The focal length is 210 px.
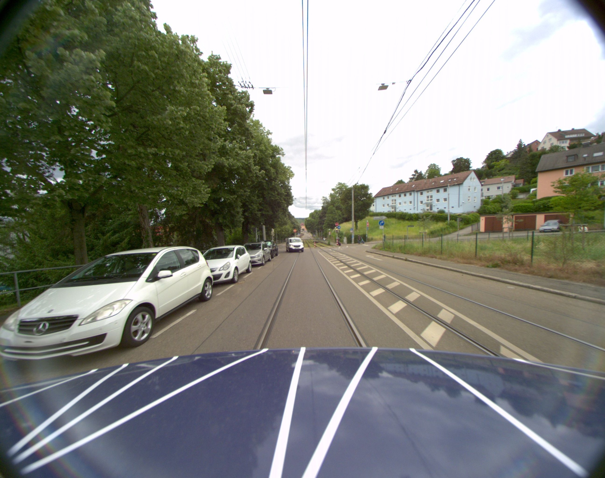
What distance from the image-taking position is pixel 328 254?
20.6 metres

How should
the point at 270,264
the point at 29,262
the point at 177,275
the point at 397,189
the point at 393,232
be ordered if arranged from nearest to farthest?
the point at 177,275 < the point at 270,264 < the point at 29,262 < the point at 393,232 < the point at 397,189

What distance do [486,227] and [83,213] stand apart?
159 ft

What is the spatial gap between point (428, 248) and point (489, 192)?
283 feet

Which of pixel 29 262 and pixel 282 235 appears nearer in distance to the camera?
pixel 29 262

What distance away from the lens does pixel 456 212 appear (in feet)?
180

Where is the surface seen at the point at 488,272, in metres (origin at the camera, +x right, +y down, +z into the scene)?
(7.87, 1.30, 9.05)

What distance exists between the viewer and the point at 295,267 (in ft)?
41.6

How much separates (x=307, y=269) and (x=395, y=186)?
7685 cm

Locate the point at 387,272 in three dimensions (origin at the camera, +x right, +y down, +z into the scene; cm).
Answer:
(379, 142, 957)

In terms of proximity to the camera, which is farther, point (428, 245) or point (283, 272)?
point (428, 245)

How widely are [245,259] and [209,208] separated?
406 inches

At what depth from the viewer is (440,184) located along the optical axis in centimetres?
6056

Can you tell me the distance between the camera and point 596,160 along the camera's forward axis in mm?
37615

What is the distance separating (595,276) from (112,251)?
91.5 feet

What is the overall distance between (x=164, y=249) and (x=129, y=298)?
24922mm

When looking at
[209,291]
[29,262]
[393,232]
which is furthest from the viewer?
[393,232]

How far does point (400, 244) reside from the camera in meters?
19.3

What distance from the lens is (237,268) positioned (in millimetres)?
8780

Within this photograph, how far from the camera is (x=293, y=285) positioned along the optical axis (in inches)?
302

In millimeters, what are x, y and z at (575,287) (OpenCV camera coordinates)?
(7965, 1347, 6220)

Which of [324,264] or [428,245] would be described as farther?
[428,245]

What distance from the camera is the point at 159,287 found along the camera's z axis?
398 centimetres
